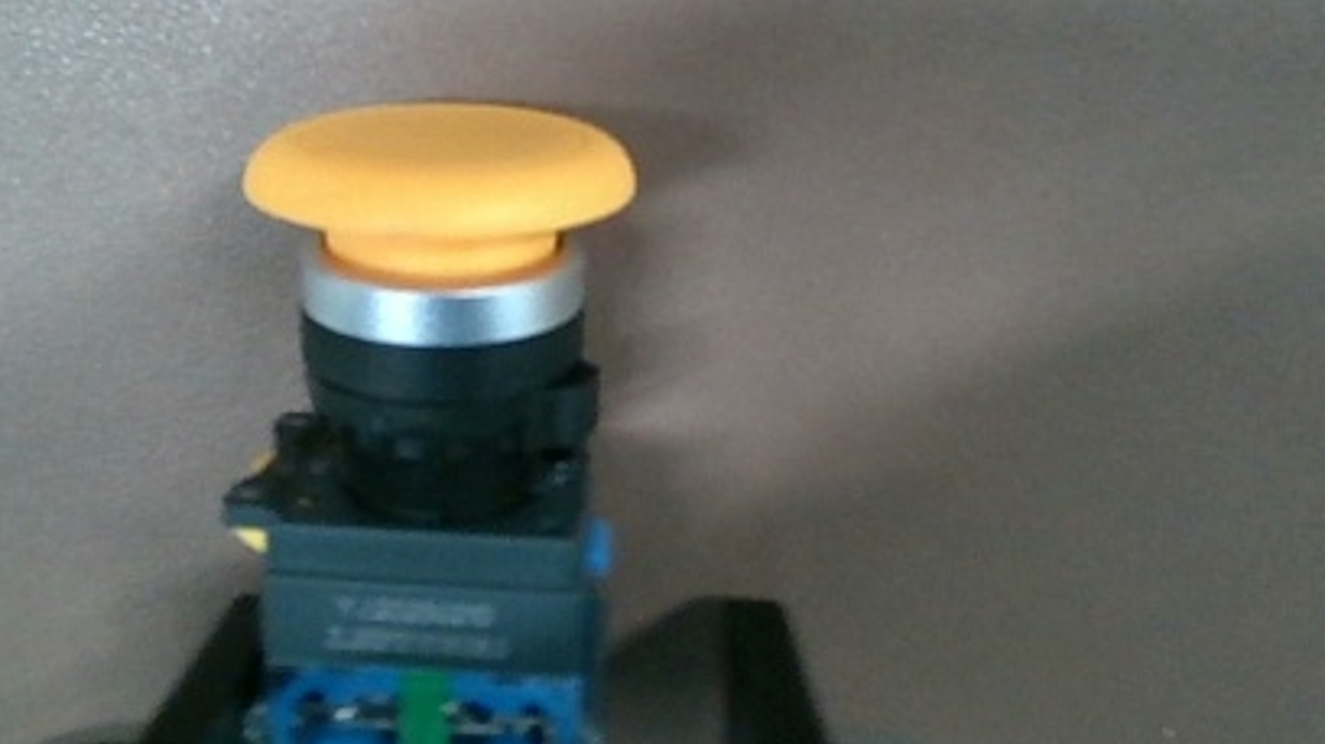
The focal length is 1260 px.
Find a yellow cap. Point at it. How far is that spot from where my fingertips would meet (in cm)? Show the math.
Where the fingertips would meet: at (519, 667), depth ~ 16.4 cm
Yellow cap: at (423, 190), depth ~ 11.5 cm
Ahead = object depth - fingertip depth = 11.5 - 16.4 = -4.9 cm
Right of the fingertips ~ -0.5 cm
Down from the fingertips ~ -6.2 cm
Total distance = sqrt(ahead**2 + right**2 + down**2) = sqrt((-4.9)**2 + (-0.5)**2 + (-6.2)**2) = 7.9 cm
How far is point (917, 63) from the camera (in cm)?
14.4
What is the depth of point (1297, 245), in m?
0.147
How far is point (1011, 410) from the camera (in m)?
0.151
